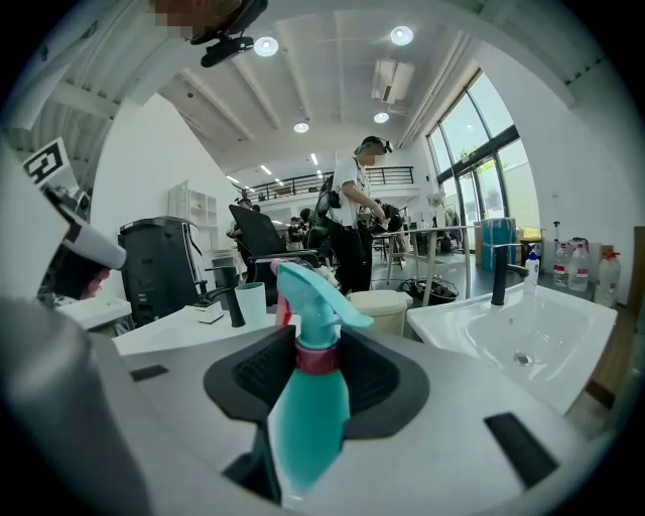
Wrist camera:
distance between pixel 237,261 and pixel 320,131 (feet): 18.0
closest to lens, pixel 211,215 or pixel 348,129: pixel 211,215
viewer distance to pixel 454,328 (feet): 0.9
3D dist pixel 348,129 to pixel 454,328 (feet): 22.2
